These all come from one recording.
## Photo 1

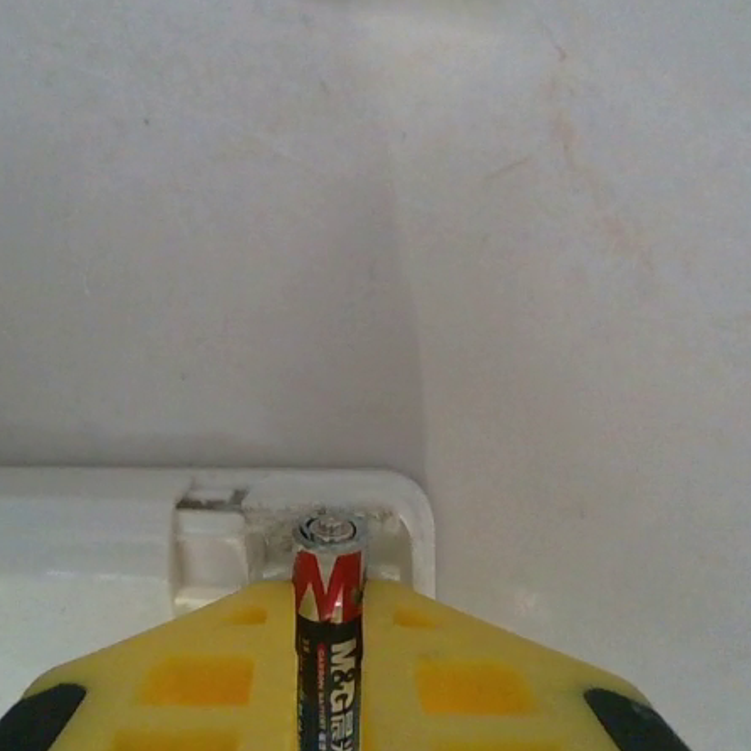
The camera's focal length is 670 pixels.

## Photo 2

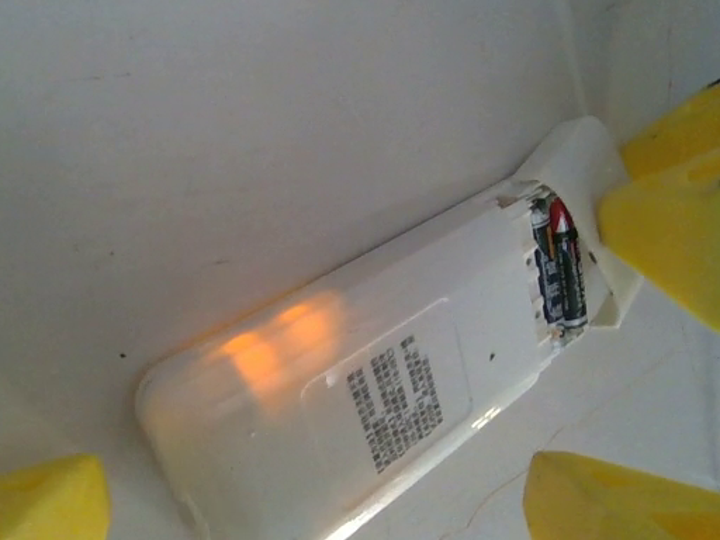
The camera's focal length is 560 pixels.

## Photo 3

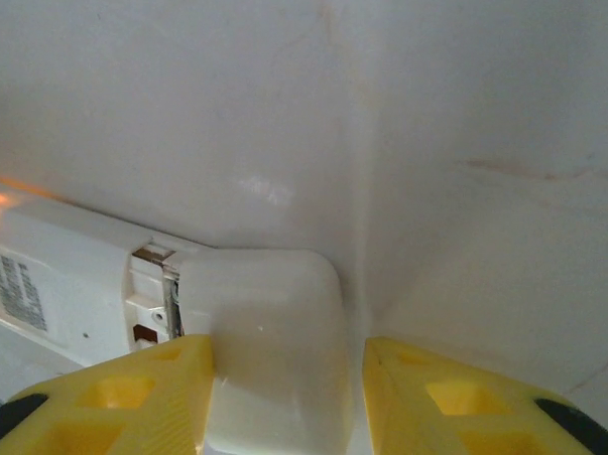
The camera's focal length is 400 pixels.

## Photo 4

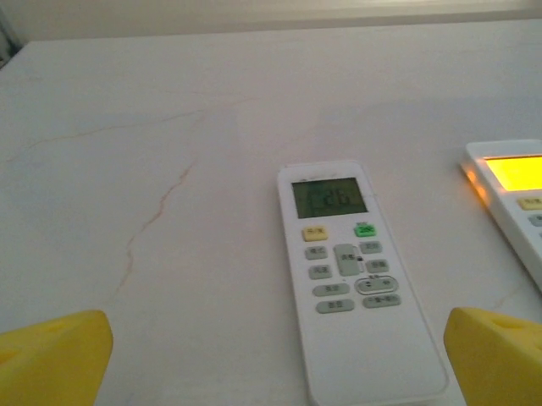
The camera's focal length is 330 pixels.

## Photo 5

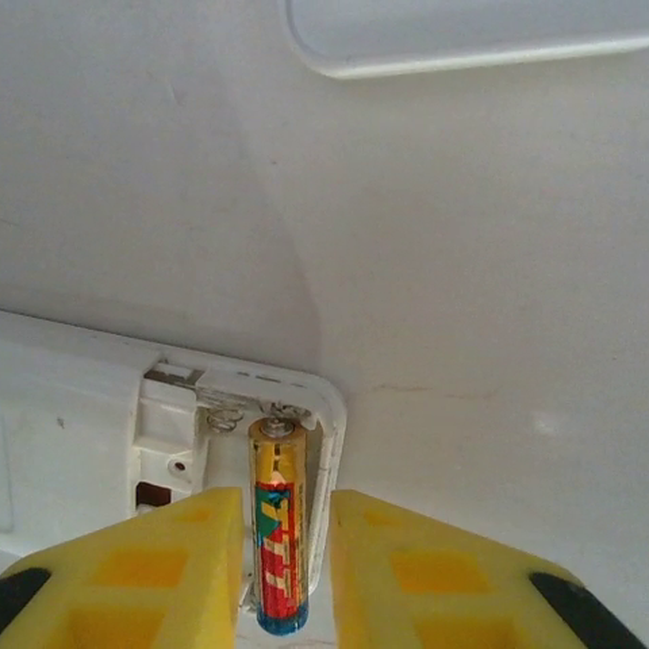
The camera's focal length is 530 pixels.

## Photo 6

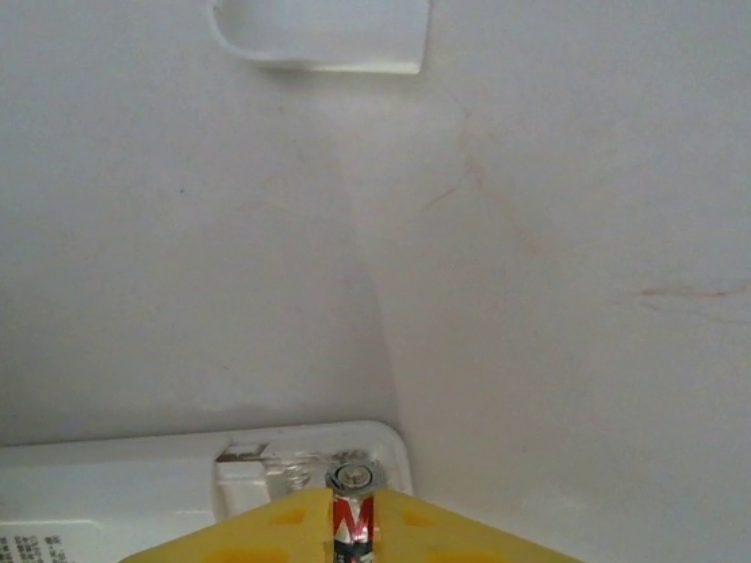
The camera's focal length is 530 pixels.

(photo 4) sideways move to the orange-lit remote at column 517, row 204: 0.134m to the right.
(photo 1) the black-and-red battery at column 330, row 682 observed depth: 0.083m.
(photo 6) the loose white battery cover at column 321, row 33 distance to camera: 0.096m.
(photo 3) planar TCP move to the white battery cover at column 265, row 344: 0.005m to the left, then 0.007m up.
